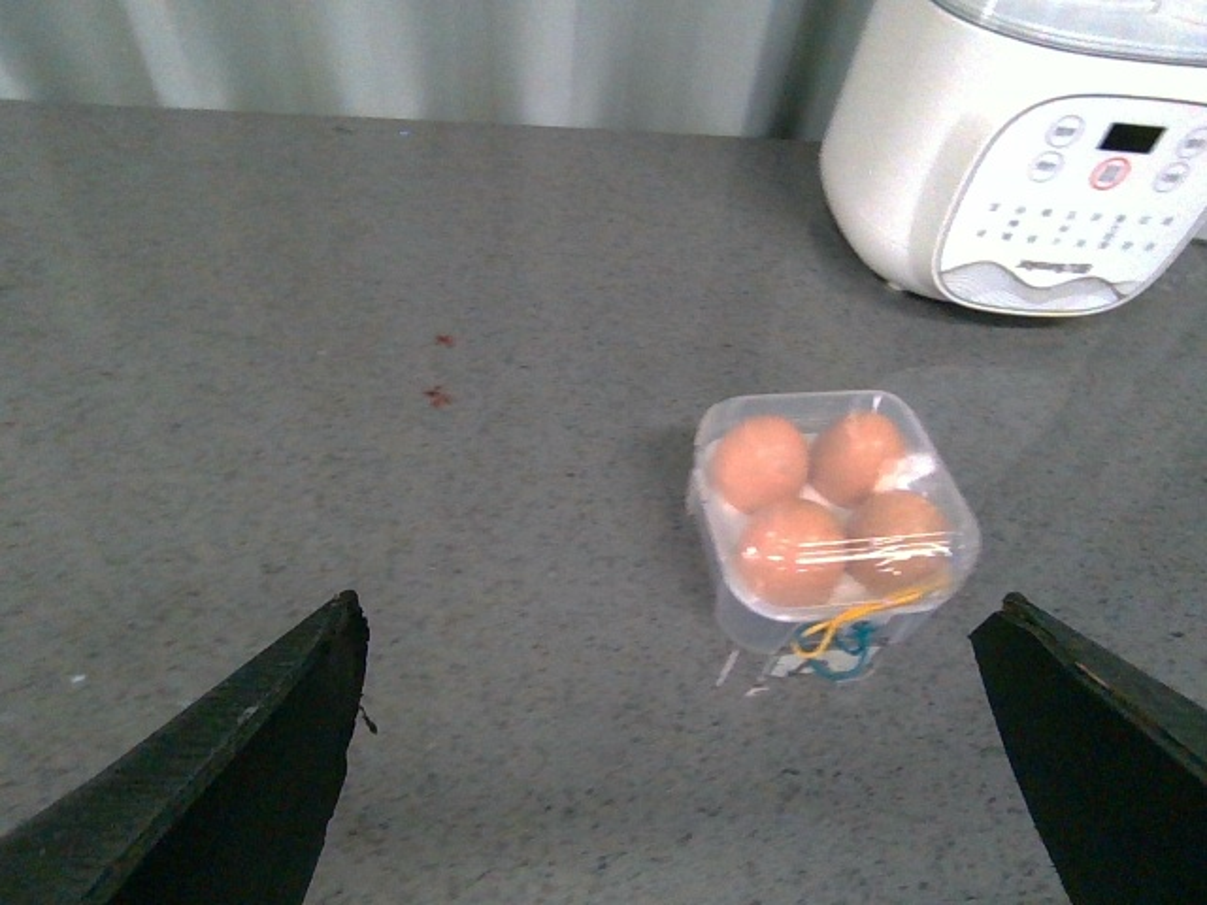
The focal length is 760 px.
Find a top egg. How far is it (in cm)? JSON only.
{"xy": [860, 444], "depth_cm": 32.0}
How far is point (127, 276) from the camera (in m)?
0.443
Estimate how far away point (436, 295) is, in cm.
45.8
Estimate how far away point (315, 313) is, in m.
0.436
